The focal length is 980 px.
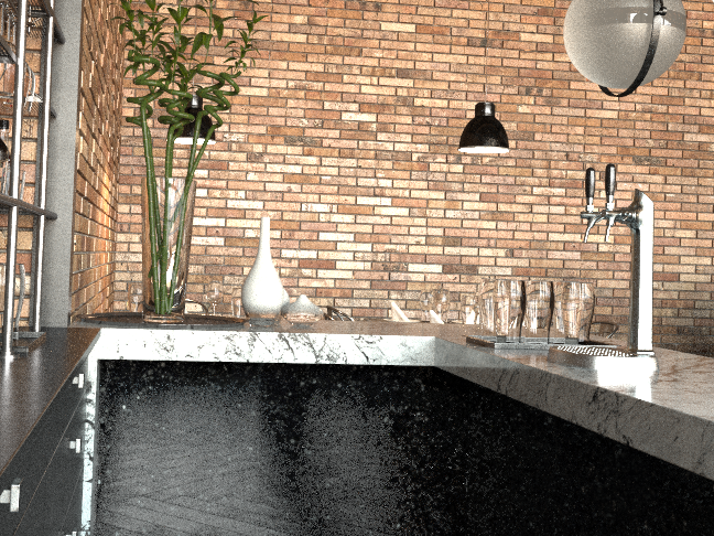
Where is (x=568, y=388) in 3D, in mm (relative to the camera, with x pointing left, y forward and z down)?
(-489, 2309, 279)

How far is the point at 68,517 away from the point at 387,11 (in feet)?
18.9

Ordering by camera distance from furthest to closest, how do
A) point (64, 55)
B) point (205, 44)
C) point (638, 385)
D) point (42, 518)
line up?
point (205, 44)
point (64, 55)
point (638, 385)
point (42, 518)

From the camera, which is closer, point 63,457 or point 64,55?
point 63,457

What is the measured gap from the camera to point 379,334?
11.0ft

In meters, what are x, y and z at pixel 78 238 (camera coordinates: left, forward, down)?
(1.02, 3.53, -0.11)

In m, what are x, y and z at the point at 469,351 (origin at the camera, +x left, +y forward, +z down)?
(-0.34, 3.01, 0.25)

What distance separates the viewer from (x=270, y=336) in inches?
128

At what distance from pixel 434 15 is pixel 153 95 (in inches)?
181

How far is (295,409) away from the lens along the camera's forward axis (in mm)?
3484

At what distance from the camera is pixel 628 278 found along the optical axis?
8049 millimetres

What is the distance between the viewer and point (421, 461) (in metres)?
3.58

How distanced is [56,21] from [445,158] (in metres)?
5.14

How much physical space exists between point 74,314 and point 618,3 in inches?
84.0

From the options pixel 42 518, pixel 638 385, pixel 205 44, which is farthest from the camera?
pixel 205 44

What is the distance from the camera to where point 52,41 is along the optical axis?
2749 millimetres

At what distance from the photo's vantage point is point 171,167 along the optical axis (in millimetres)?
3631

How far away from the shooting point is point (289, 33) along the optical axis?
24.4 ft

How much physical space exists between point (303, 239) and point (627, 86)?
15.9ft

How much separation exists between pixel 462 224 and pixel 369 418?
173 inches

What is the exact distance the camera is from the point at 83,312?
3.98 m

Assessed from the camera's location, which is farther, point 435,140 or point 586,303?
point 435,140

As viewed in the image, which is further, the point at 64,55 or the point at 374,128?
the point at 374,128
